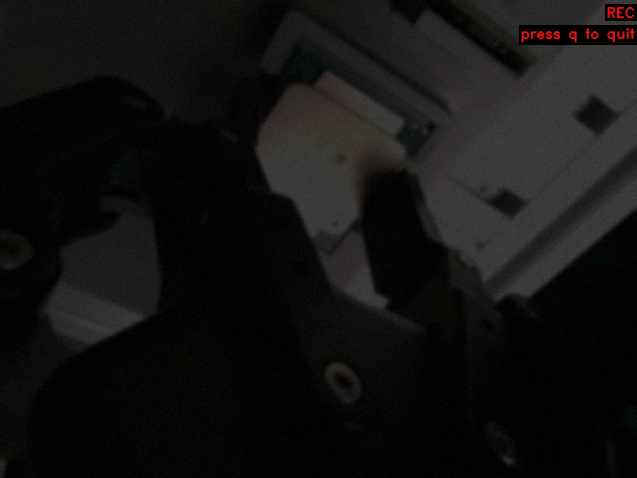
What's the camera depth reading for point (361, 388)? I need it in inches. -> 2.8
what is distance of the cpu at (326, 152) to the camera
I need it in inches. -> 5.7
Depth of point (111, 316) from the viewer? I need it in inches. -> 8.2
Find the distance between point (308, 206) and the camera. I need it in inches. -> 6.1
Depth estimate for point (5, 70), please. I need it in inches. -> 5.5
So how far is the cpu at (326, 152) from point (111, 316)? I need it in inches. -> 5.0
